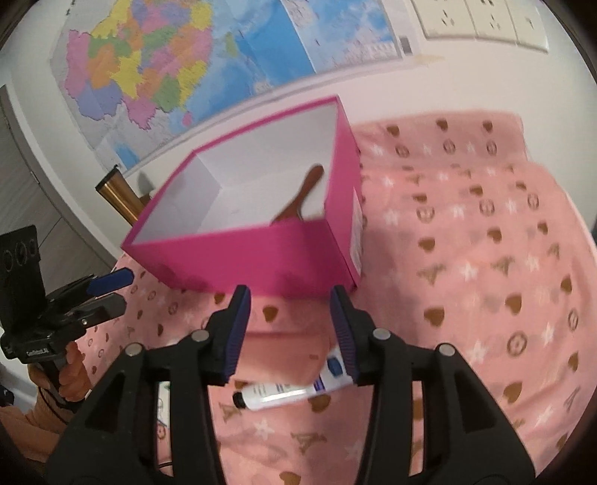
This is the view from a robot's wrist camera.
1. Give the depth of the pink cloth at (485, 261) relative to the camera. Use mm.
That's 153 millimeters.
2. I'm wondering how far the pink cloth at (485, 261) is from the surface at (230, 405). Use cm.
26.9 centimeters
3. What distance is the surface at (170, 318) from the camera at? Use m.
Around 0.273 meters.
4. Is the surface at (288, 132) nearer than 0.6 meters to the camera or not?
yes
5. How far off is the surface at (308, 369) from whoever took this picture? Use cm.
Estimated at 14.7 centimeters.
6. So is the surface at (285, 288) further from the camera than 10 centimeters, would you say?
yes
